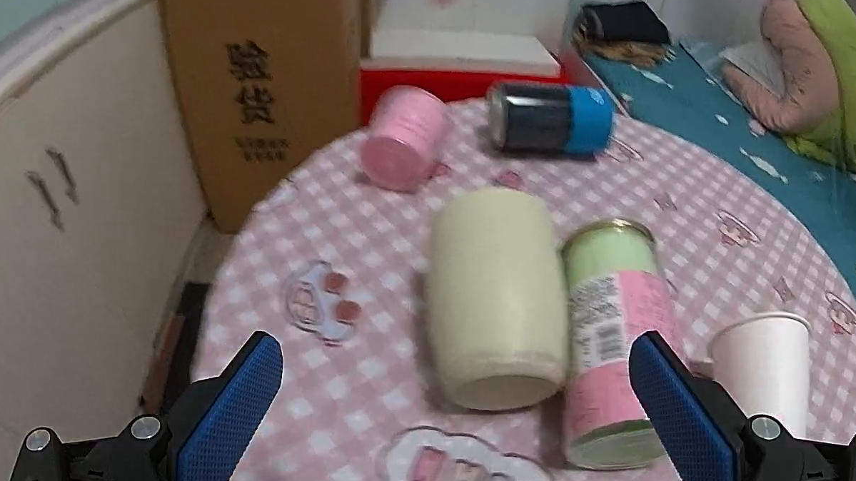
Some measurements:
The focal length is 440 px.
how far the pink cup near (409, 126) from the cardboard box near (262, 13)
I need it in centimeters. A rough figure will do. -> 72
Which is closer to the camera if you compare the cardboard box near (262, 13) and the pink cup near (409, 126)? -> pink cup
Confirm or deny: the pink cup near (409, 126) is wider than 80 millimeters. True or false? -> false
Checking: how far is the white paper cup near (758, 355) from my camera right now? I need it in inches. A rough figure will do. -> 8
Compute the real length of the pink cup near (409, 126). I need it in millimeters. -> 89
